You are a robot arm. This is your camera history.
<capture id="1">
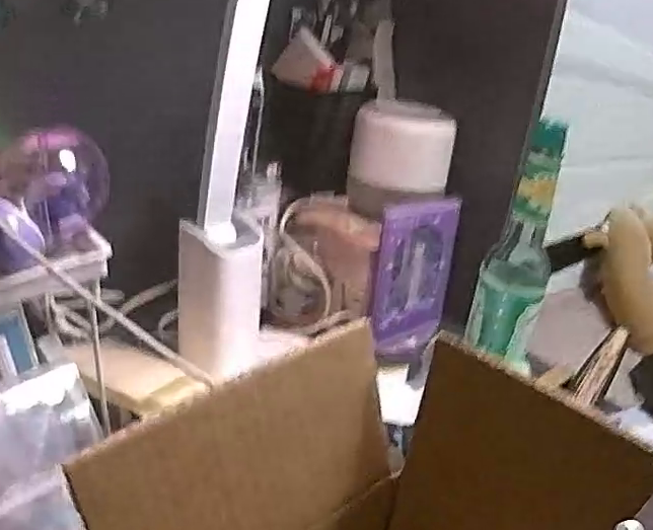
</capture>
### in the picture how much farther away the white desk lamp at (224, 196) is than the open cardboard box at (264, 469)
220 millimeters

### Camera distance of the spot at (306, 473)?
221 millimeters

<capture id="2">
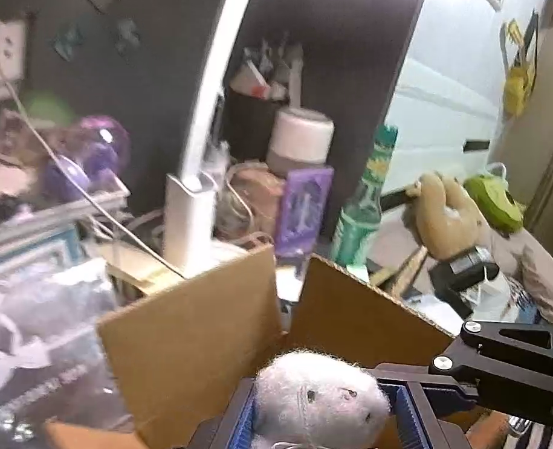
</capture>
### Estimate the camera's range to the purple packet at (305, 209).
565 millimeters

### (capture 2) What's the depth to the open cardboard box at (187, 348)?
205 millimeters

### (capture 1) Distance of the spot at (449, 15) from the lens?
554 millimeters

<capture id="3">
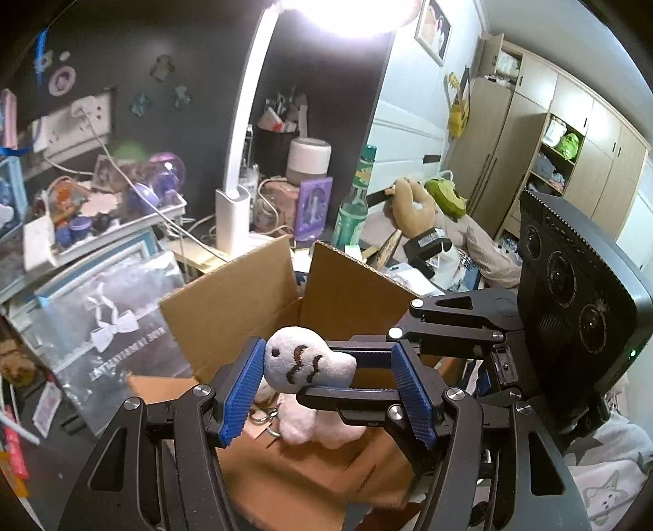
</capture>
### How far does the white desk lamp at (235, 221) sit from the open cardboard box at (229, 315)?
243 millimeters

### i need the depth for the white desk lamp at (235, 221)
388 millimeters

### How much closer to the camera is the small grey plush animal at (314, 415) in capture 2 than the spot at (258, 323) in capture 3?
118 millimeters

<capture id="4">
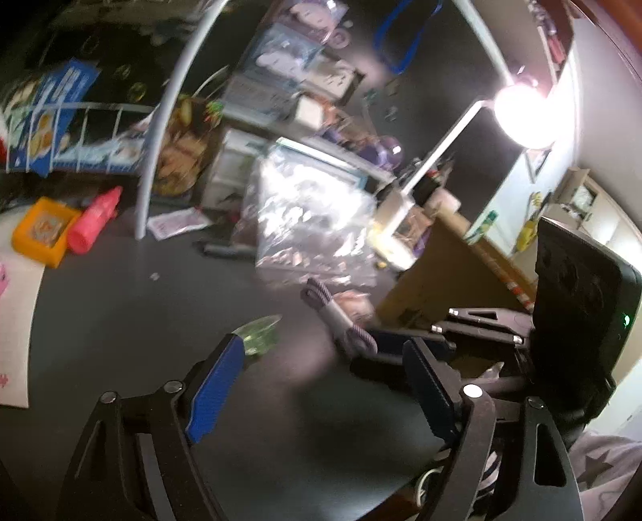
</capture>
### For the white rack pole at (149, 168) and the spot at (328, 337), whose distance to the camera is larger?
the spot at (328, 337)

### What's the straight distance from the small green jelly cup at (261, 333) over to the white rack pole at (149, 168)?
191 millimeters

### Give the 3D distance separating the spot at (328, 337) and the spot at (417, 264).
135 millimeters

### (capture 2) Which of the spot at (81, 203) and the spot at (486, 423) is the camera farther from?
the spot at (81, 203)

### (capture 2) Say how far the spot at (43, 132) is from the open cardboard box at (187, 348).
297 millimeters

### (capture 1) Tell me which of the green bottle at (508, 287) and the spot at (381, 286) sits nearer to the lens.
the green bottle at (508, 287)

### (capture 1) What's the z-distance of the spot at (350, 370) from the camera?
237 millimeters

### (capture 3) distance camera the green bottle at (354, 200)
404 millimeters

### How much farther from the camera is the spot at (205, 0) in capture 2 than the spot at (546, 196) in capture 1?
68 millimeters

